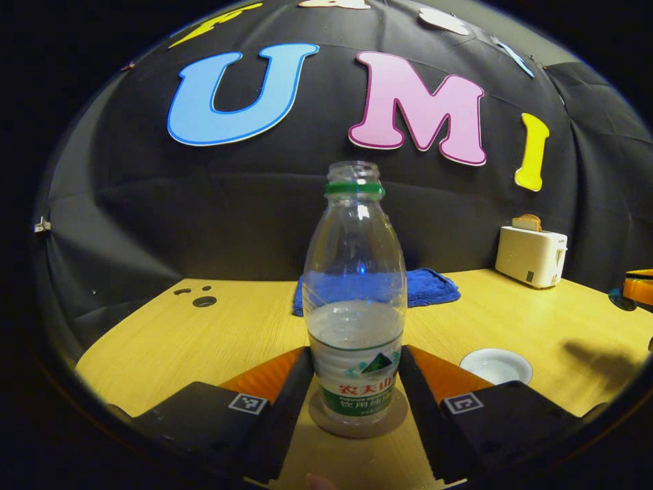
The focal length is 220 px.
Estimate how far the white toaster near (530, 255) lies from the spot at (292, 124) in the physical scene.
They're about 67cm apart.
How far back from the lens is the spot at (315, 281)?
Its depth is about 10cm.
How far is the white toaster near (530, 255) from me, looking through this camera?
Maybe 38cm.
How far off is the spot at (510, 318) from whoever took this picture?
Maybe 26cm.
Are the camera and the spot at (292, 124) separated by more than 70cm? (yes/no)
No.
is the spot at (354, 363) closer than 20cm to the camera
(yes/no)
Yes.
